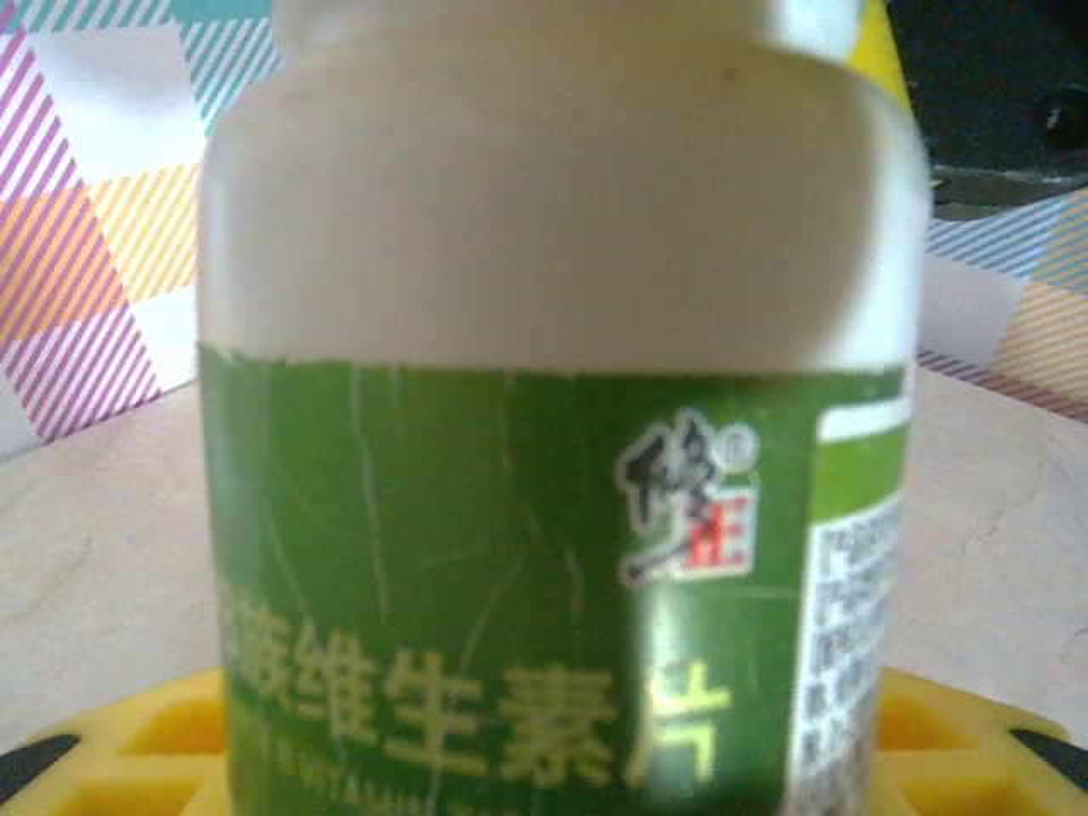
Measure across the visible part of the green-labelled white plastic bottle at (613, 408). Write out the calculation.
Real size ≈ 5.7 cm
Edge pixels: (204, 408), (908, 408)
Apparent size = 908 - 204 = 704 px
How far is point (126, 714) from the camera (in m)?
0.066
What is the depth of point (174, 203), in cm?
48.7
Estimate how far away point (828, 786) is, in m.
0.055
